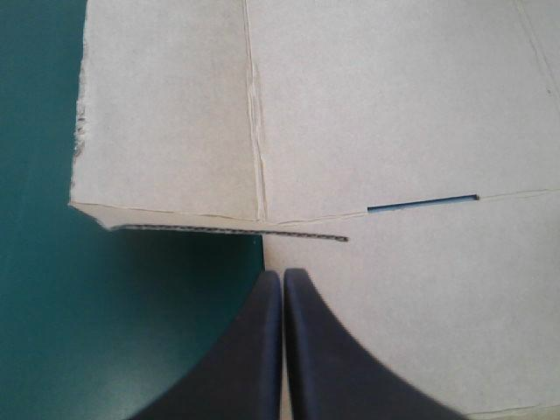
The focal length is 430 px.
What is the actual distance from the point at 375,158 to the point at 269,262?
3.43 inches

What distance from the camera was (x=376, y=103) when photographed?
268 millimetres

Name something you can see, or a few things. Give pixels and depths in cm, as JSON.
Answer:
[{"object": "teal-green cover", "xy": [105, 332], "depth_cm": 23.4}]

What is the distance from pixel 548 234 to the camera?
0.759ft

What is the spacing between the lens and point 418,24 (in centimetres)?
28.4

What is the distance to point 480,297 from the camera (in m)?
0.224

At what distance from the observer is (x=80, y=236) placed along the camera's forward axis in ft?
0.835

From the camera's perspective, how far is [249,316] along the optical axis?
0.298 feet

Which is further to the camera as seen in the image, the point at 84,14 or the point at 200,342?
the point at 84,14

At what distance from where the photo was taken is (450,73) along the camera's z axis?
0.886 ft

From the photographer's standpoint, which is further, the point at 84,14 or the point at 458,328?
the point at 84,14

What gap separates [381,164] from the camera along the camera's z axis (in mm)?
254

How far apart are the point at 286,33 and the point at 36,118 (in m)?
0.175

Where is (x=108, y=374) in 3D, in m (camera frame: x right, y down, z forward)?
(-0.087, 0.097, 0.226)

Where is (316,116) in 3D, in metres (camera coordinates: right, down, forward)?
(0.025, -0.045, 0.269)

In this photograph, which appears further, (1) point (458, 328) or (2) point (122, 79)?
(2) point (122, 79)

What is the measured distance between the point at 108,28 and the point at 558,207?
0.307 meters

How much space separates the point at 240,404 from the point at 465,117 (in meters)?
0.241
